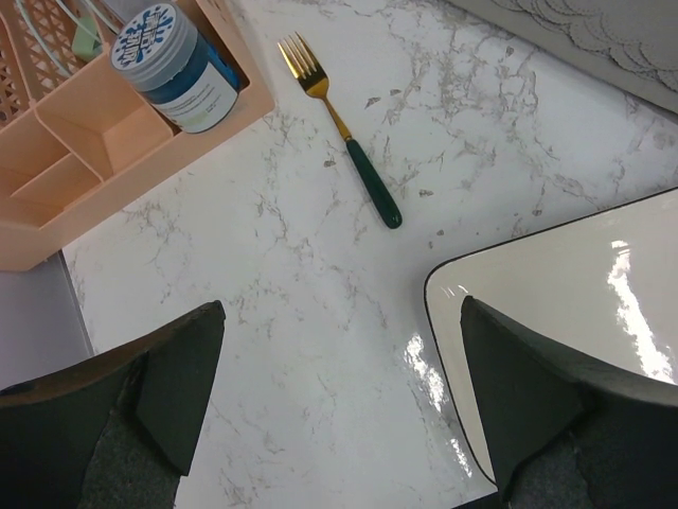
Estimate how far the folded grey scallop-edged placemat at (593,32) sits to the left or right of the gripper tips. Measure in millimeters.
181 mm right.
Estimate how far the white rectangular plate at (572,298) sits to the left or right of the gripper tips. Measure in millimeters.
162 mm right.
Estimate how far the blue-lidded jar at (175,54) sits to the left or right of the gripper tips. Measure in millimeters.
113 mm left.
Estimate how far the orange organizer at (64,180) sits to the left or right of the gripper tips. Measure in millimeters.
256 mm left.
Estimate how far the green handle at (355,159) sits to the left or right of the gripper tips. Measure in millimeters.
10 mm right.
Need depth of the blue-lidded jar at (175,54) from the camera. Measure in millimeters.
277 mm.
